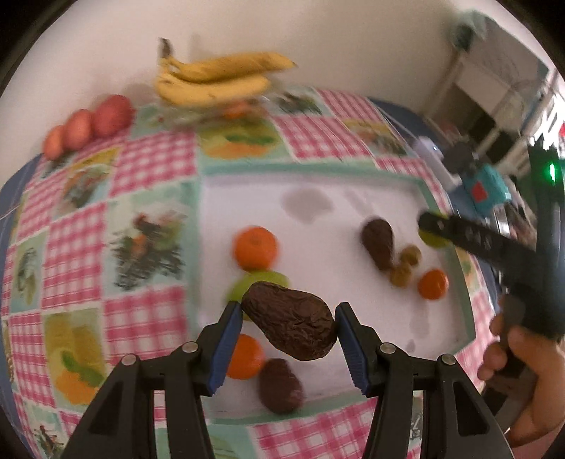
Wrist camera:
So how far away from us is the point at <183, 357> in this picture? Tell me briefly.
Close to 0.065 metres.
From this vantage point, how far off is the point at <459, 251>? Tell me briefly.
About 0.257 metres from the camera.
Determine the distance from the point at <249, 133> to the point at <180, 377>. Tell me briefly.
Looks like 0.298 metres.
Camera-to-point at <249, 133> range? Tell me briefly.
0.272 metres from the camera.
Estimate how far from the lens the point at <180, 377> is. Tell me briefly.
It's about 0.055 metres away.
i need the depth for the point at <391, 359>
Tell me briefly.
Estimated at 0.064 metres.
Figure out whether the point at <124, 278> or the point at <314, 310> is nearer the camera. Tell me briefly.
Looks like the point at <314, 310>.
